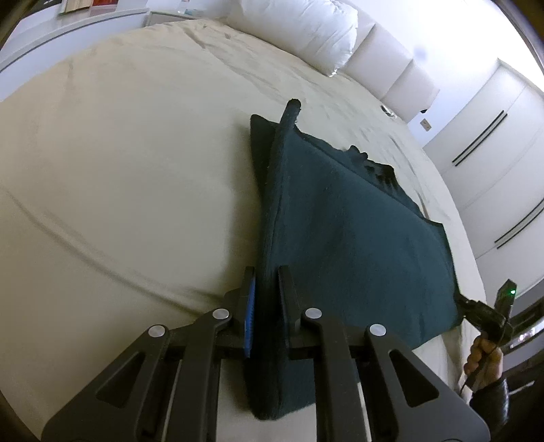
> Say the depth of the dark green garment at pixel [353, 237]. Use a full sentence.
From the viewpoint of this photo, the dark green garment at pixel [353, 237] is 18.8 cm away.
> Which has the larger distance to the camera, the padded headboard at pixel [402, 72] or the beige bed at pixel [119, 170]? Use a full sentence.
Between the padded headboard at pixel [402, 72] and the beige bed at pixel [119, 170], the one lying at greater depth is the padded headboard.
> depth of pixel [295, 376]
Use a full sentence.
Pixel [295, 376] sits 11.4 cm from the camera.
> Could you estimate how far pixel [172, 225] is from the camera? Use a full sentence.
From the viewpoint of this photo, pixel [172, 225] is 13.6 cm away.
